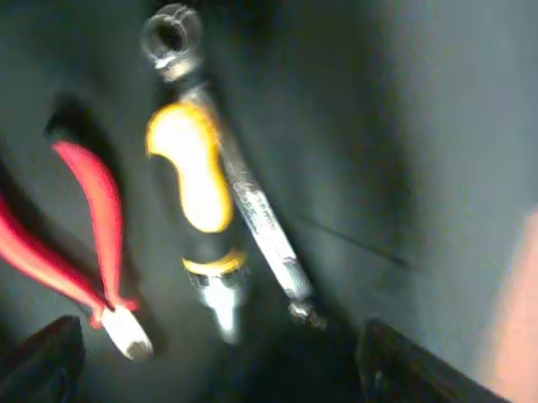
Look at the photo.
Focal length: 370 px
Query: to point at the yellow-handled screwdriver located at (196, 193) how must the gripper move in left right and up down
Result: left 1.0 cm; up 1.6 cm
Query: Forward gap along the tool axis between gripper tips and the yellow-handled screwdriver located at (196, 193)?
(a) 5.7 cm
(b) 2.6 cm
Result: a
